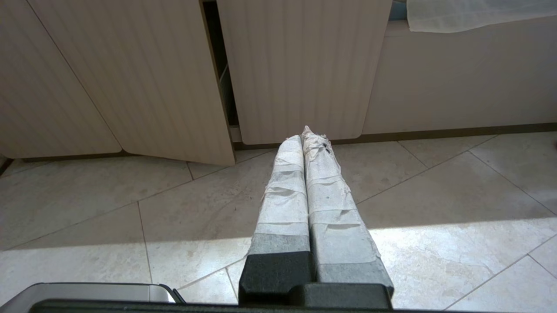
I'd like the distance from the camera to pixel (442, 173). Maybe 91.1 cm.
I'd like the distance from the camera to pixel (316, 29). Maybe 69.6 cm.
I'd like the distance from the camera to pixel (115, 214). Maybe 85.6 cm.
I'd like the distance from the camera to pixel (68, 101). Maybe 81.2 cm.
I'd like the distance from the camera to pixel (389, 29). Maybe 73.0 cm.
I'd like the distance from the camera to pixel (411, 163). Maybe 94.4 cm.
